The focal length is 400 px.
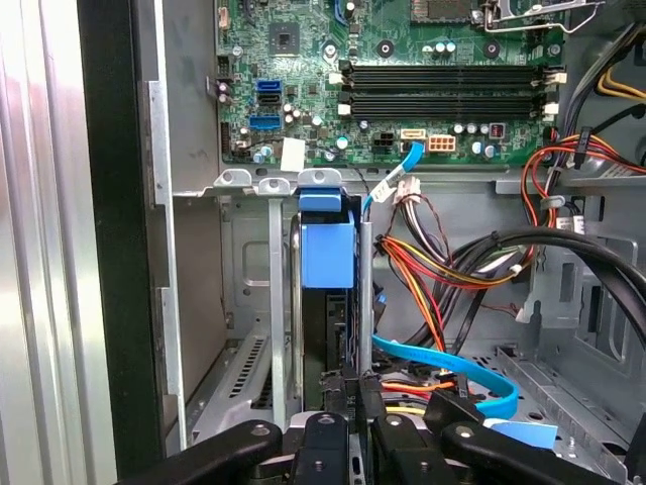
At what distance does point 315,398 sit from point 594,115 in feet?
0.952

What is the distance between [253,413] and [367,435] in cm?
10.9

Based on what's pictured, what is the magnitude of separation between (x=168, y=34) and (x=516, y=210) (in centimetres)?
26.6

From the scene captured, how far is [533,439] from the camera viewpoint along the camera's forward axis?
0.130 meters

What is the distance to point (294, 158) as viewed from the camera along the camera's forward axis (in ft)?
0.798

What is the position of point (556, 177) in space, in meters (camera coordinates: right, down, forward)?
(0.163, -0.049, 0.276)

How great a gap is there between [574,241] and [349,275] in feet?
0.475

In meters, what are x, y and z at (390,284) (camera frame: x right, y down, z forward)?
(0.054, 0.030, 0.318)

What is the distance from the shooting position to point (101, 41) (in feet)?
0.446

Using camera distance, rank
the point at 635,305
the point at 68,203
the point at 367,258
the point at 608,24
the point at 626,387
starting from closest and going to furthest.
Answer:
1. the point at 367,258
2. the point at 635,305
3. the point at 626,387
4. the point at 608,24
5. the point at 68,203

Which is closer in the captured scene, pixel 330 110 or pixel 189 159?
pixel 189 159

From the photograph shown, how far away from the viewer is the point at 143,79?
0.466 ft

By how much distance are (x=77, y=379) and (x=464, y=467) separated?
353mm

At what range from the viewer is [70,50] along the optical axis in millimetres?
303

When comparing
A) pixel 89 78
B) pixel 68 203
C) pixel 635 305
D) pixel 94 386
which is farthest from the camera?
pixel 94 386

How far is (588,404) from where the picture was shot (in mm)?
246

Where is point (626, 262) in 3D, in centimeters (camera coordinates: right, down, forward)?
(15.5, 0.8, 20.2)

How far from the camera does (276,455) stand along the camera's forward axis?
0.334 ft

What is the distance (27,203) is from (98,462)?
232 mm

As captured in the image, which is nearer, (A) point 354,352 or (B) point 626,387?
(A) point 354,352

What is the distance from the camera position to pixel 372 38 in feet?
0.923

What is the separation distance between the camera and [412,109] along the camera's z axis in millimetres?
283

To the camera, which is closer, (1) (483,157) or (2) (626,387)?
(2) (626,387)
